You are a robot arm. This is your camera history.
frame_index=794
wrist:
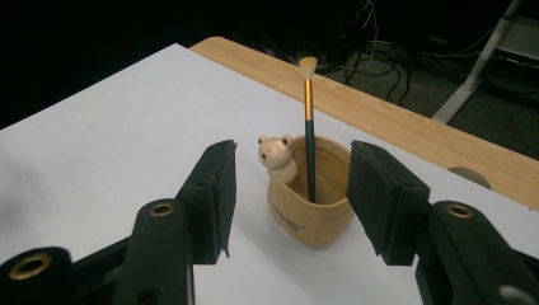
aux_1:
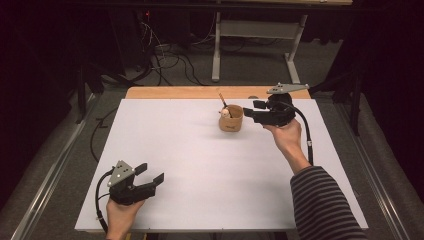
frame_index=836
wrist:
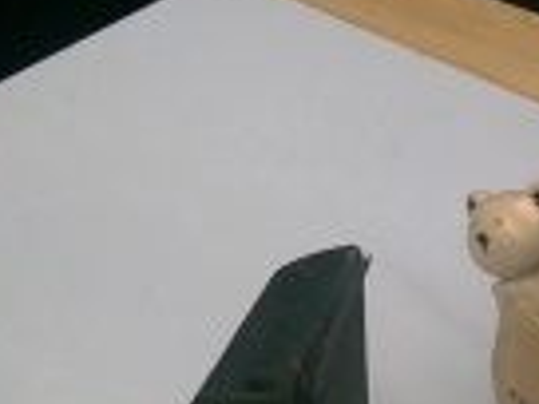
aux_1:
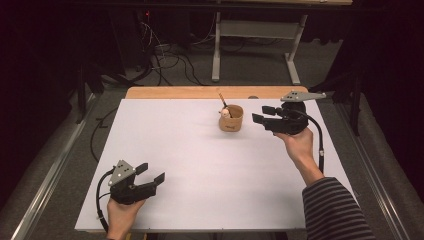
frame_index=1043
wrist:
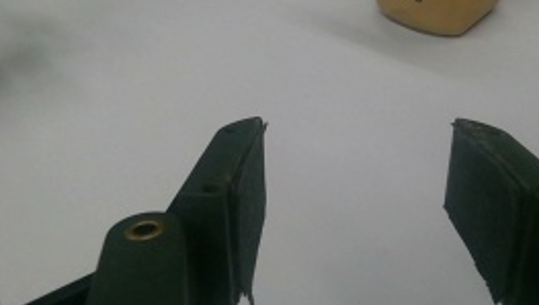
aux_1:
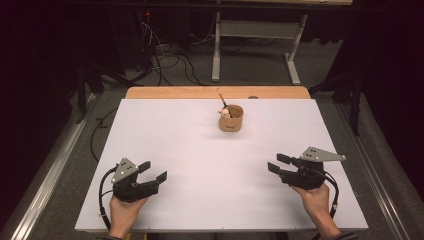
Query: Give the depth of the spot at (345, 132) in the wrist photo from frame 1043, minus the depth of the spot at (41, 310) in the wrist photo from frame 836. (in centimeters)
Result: -17.2 cm
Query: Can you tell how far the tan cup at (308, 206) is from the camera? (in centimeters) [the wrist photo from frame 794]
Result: 20.6 cm
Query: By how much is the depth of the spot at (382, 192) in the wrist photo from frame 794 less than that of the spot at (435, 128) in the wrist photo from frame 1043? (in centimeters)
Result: 14.8 cm
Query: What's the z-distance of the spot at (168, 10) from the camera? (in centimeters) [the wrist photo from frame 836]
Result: 61.7 cm
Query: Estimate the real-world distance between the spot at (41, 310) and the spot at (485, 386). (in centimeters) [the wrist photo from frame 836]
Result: 20.7 cm
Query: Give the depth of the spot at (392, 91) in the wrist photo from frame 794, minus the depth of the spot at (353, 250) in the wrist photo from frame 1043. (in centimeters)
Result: 133.2 cm
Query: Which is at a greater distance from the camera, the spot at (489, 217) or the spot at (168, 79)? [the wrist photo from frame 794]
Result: The spot at (168, 79)
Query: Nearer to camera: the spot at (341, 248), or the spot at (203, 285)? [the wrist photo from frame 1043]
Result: The spot at (203, 285)
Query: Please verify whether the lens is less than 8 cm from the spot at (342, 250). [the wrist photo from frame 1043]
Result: No
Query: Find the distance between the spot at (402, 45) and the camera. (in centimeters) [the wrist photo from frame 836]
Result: 55.6 cm
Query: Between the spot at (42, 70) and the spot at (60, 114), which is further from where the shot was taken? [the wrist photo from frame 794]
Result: The spot at (42, 70)
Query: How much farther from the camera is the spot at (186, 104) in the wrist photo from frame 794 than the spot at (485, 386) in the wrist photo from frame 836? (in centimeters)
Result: 11.2 cm
